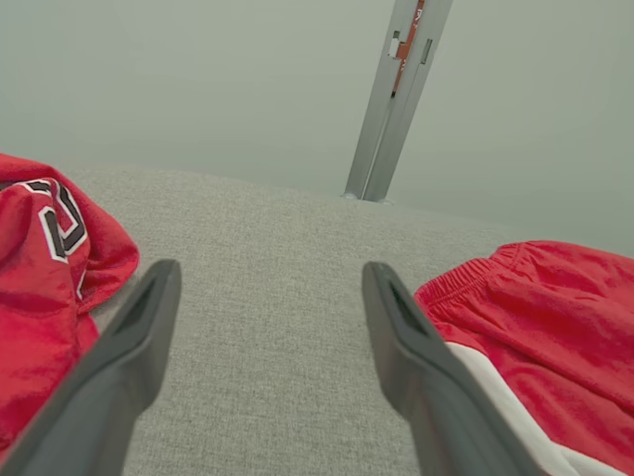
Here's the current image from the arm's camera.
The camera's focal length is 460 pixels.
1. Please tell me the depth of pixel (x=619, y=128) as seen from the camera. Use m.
0.768m
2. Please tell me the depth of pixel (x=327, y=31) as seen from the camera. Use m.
0.676m
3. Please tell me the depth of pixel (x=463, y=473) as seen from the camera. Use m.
0.063m
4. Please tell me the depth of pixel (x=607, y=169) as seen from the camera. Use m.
0.802m
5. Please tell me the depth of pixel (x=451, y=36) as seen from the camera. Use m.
0.689m
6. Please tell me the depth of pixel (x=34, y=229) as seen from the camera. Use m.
0.192m
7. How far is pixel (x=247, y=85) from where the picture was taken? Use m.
0.708m
